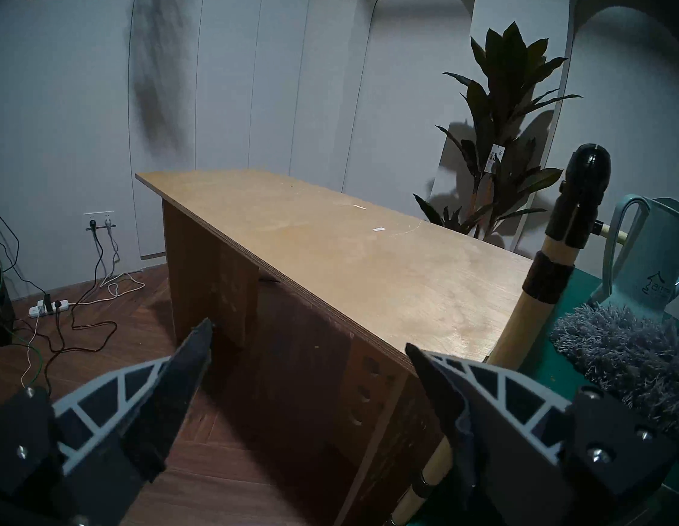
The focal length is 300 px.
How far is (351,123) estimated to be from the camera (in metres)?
2.188

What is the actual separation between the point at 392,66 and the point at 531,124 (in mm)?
1036

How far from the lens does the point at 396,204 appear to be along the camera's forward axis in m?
2.096

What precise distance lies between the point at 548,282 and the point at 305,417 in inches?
41.53

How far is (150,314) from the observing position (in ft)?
4.736

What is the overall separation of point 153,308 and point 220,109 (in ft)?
4.382

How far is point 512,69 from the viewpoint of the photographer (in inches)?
42.14

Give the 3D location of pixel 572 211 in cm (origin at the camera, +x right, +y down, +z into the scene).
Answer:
(17.1, -3.9, 20.2)

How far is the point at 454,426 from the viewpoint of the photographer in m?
0.082

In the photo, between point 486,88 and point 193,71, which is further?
point 193,71

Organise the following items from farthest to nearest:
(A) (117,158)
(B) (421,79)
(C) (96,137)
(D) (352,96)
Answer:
1. (D) (352,96)
2. (B) (421,79)
3. (A) (117,158)
4. (C) (96,137)

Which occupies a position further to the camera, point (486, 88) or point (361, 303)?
point (486, 88)

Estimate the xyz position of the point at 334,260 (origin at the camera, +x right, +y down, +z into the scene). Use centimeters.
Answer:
(-0.8, -0.5, 52.4)

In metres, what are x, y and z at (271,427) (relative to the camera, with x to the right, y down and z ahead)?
(-0.241, 0.594, 0.992)

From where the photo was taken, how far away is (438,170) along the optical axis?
1672mm

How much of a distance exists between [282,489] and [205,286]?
0.917m

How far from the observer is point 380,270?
20.29 inches

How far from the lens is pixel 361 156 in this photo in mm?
2216

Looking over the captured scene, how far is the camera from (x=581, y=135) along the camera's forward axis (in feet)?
4.304

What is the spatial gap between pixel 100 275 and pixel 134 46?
4.509 ft

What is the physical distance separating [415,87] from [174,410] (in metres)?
2.168

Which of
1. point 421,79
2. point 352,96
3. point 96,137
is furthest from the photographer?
point 352,96

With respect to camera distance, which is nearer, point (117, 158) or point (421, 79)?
point (117, 158)
